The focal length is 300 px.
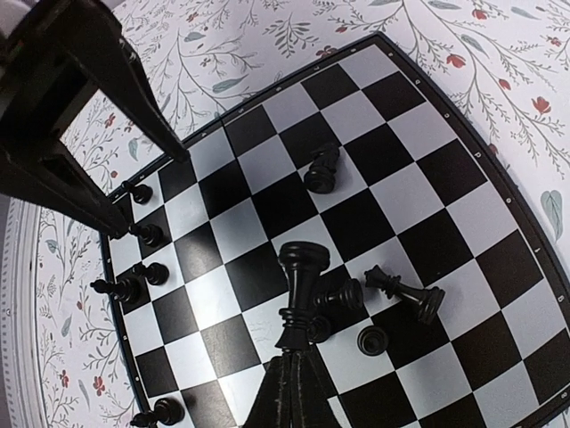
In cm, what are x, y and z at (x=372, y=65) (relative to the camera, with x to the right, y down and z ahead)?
(6.0, -10.2, 19.0)

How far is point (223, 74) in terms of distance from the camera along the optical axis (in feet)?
0.840

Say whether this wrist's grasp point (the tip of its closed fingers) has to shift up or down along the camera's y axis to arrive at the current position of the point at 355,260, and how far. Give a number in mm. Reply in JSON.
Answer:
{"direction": "up", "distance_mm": 27}

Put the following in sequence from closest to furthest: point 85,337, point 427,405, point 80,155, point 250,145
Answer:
1. point 427,405
2. point 250,145
3. point 85,337
4. point 80,155

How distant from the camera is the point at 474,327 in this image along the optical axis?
0.126 meters

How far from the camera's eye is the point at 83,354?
8.58 inches

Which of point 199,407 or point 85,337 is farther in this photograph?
point 85,337

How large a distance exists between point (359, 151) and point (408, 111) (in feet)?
0.137

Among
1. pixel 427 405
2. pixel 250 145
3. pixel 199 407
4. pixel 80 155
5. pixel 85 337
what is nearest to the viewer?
pixel 427 405

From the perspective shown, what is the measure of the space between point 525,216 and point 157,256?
0.233 metres

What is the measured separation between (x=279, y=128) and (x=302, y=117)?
17 millimetres

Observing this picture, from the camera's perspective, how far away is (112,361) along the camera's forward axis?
0.673ft

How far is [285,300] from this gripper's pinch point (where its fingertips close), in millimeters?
68

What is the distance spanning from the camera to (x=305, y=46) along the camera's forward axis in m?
0.236

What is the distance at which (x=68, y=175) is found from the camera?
0.134m

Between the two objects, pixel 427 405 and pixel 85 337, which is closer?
pixel 427 405

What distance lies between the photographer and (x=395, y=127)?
17.1cm

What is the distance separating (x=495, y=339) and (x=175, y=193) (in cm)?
22.1

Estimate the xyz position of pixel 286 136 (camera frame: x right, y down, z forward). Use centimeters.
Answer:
(0.0, -4.8, 19.3)

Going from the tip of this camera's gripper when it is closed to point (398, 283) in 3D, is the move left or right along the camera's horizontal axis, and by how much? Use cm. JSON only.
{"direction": "right", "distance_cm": 5.3}

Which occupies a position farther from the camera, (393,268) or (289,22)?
(289,22)

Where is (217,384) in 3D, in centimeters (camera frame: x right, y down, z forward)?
(-4.1, 10.2, 15.8)

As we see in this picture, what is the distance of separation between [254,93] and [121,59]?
14.7 cm

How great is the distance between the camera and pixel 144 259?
20.1cm

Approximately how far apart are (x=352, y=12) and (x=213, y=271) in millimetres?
250

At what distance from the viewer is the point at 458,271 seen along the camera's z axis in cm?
13.7

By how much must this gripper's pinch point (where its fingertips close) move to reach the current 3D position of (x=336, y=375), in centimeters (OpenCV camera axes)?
(2.4, 3.3, 4.7)
